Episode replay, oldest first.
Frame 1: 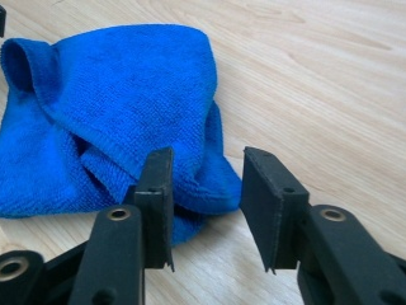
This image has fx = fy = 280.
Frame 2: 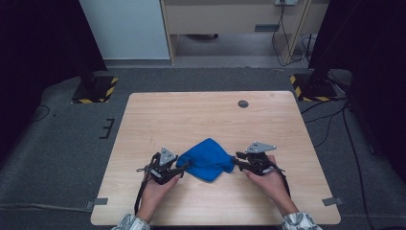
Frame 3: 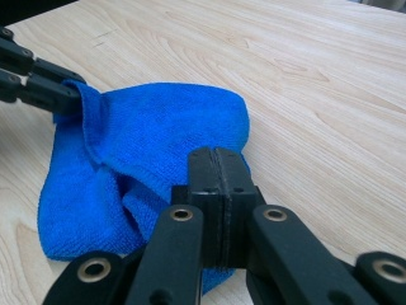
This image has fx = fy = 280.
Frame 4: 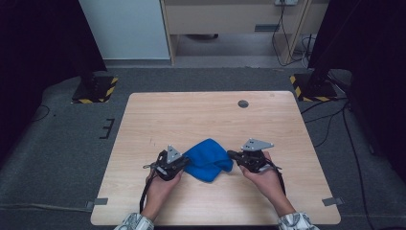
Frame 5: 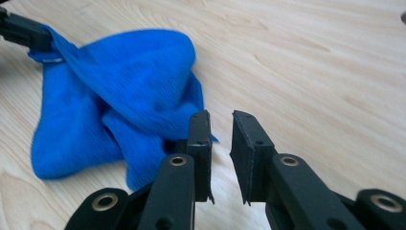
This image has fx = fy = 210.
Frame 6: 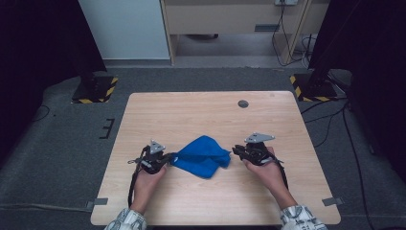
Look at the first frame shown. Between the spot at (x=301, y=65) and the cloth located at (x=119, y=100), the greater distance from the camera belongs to the spot at (x=301, y=65).
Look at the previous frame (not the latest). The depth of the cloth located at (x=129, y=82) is 177 millimetres.
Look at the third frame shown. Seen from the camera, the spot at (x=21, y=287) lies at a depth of 153 millimetres.
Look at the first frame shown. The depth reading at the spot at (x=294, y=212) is 74 millimetres.
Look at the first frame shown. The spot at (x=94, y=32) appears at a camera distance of 193 millimetres.
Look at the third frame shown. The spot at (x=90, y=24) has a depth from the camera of 385 millimetres.
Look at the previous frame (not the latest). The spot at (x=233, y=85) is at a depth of 196 millimetres.
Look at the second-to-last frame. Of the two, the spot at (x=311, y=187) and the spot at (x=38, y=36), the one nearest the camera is the spot at (x=311, y=187).
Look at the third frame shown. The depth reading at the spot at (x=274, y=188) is 194 millimetres.
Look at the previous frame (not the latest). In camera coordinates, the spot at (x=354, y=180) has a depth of 136 millimetres.
